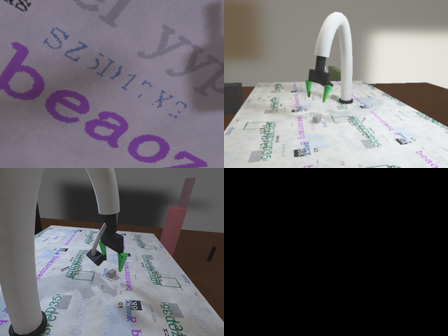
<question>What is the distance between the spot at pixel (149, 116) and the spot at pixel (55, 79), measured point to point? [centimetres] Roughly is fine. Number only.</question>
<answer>5</answer>
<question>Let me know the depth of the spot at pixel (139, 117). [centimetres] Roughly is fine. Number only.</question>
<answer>20</answer>
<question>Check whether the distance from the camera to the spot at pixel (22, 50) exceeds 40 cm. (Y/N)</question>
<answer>N.</answer>
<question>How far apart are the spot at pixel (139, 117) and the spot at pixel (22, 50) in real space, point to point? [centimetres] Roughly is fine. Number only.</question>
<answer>6</answer>
